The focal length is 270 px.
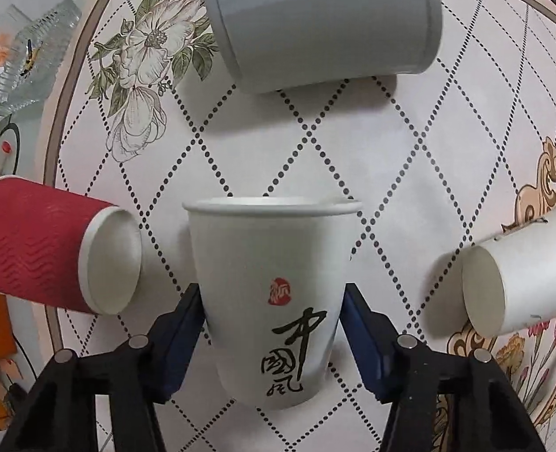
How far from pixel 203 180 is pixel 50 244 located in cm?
9.7

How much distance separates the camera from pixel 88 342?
170 mm

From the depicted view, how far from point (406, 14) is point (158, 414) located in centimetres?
29.9

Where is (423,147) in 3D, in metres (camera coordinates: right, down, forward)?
(0.091, -0.048, 0.147)

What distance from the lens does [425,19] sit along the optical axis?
83 millimetres

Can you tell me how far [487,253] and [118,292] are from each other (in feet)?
0.665

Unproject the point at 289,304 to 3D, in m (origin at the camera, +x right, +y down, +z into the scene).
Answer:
(0.004, 0.026, 0.087)

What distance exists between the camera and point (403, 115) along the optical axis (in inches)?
5.84

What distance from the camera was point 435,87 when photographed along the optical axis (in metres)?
0.146

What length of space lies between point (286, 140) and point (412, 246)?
3.87 inches

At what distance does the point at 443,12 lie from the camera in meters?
0.143

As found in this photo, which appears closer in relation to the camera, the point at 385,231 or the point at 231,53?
the point at 231,53

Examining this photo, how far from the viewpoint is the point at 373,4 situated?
82mm

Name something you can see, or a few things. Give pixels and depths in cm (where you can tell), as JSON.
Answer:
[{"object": "red ribbed cup", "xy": [48, 257], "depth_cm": 10.1}, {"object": "patterned tablecloth", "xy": [358, 164], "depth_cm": 15.1}, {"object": "glass dish", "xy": [30, 66]}, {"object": "grey cup", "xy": [323, 13], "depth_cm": 8.7}, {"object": "bird cup", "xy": [531, 271]}]

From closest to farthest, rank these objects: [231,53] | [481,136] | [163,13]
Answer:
[231,53] → [481,136] → [163,13]

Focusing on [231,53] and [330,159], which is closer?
[231,53]

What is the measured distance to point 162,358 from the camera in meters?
0.069

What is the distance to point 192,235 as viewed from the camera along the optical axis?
0.094 metres
